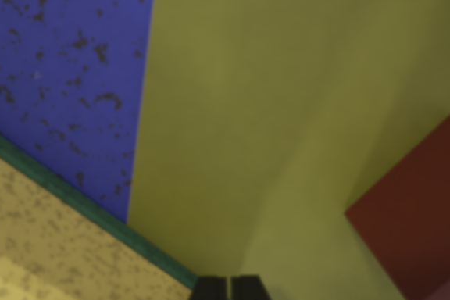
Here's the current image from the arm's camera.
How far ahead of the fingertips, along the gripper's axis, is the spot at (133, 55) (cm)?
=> Estimated 1.7cm.
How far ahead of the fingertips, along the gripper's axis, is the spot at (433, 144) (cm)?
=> Estimated 1.1cm.
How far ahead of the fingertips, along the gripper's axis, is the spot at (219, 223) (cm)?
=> Estimated 1.4cm.
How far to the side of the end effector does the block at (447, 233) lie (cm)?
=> Should be 3.8cm right.
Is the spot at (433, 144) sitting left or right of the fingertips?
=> Right, that's it.
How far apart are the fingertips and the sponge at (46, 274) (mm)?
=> 38mm from the fingertips.
